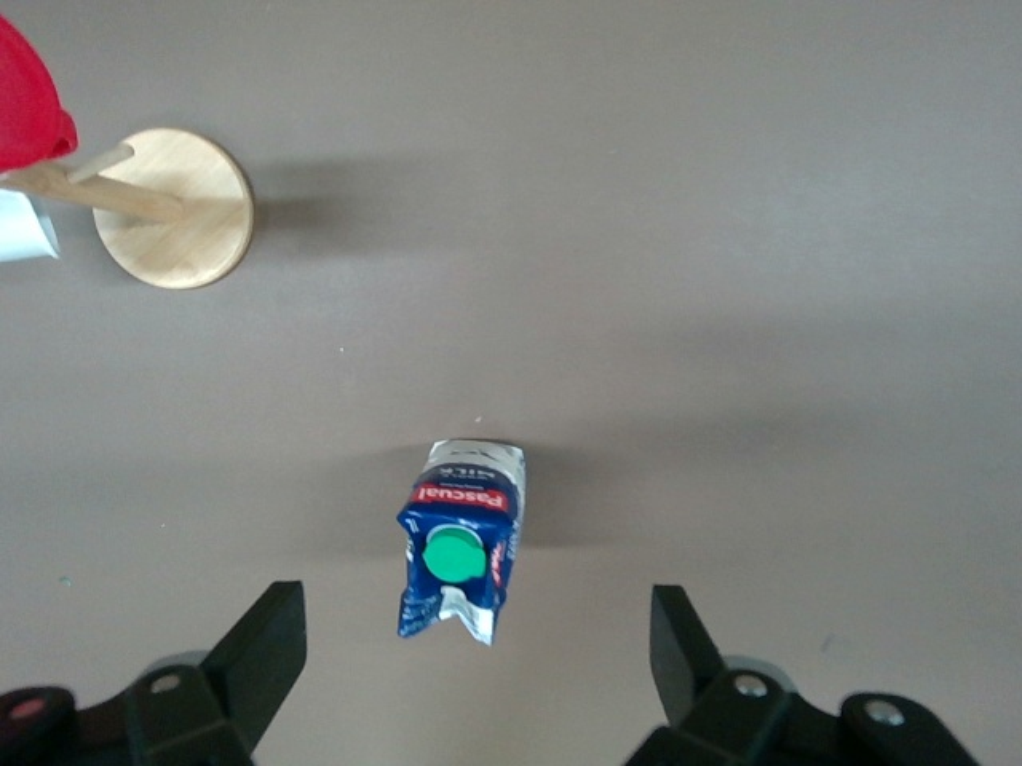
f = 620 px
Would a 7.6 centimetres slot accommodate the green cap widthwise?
Yes.

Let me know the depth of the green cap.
34.9 centimetres.

